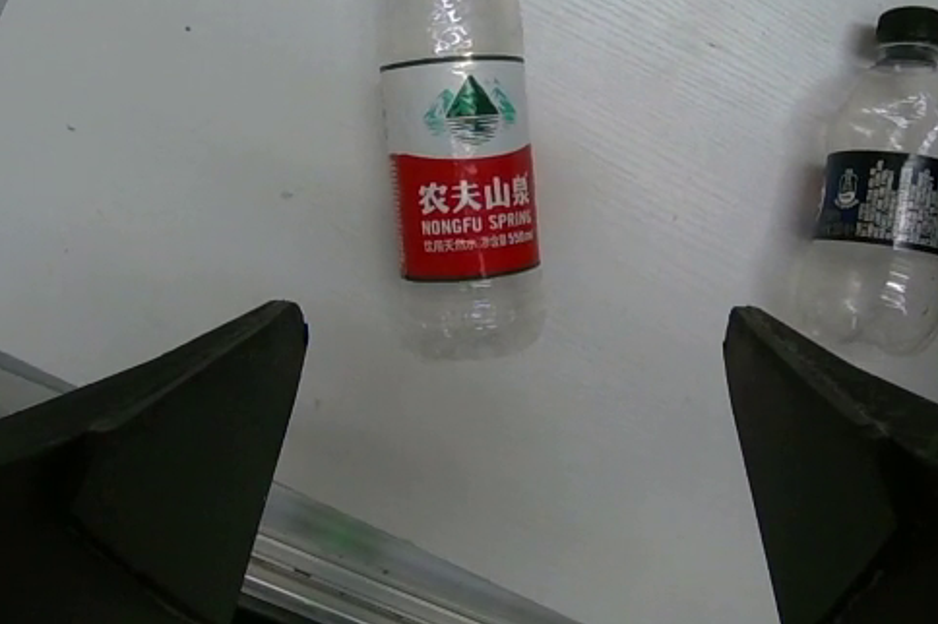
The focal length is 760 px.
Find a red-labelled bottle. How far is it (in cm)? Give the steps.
Location: (450, 24)
Endpoints: (382, 92), (523, 80)
Apparent span = sqrt((523 - 382)^2 + (92 - 80)^2) = 142 px
True span ≈ 5.8 cm
Depth = focal length * true span / apparent span = 760 * 5.8 / 142 = 31.0 cm
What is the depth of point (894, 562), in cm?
7.8
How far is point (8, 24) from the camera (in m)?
0.35
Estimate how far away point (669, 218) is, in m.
0.38
